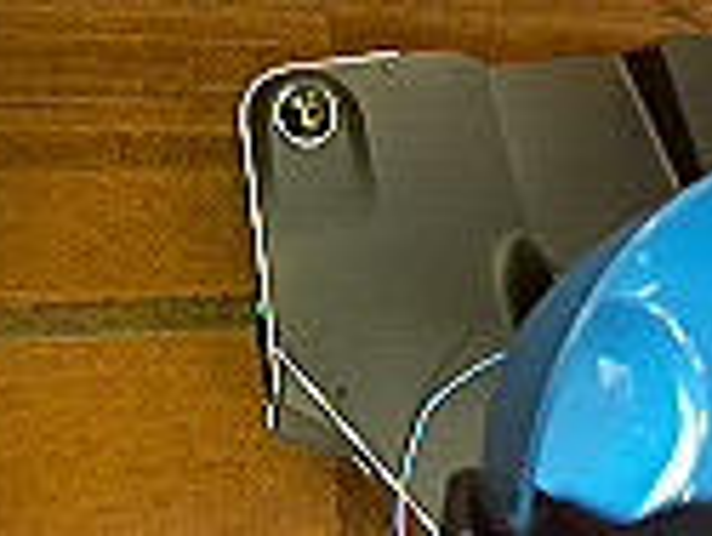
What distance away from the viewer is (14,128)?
27.27 inches

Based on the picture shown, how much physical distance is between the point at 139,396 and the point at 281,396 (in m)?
0.36

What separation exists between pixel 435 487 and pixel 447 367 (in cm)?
9.0

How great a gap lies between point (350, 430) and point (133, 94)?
1.832 feet

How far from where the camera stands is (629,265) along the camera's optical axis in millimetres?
161

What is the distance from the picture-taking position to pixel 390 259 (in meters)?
0.43

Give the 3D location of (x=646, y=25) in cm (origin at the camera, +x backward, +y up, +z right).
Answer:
(-81.3, 39.7, 47.5)

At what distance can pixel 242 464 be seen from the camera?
0.69 m

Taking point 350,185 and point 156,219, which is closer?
point 350,185

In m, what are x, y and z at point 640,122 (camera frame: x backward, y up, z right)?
(-0.526, 0.154, 0.301)

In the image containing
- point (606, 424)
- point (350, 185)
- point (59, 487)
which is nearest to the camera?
point (606, 424)

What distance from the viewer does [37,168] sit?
27.21 inches

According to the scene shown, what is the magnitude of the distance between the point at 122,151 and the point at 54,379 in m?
0.30

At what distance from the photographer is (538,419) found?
0.11m

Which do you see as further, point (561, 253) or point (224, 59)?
point (224, 59)

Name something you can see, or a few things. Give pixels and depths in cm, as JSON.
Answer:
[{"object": "bright blue bowl", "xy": [692, 356], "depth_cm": 17.5}]

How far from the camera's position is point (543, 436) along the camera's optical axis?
11.2 centimetres

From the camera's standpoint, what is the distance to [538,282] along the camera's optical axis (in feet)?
1.41
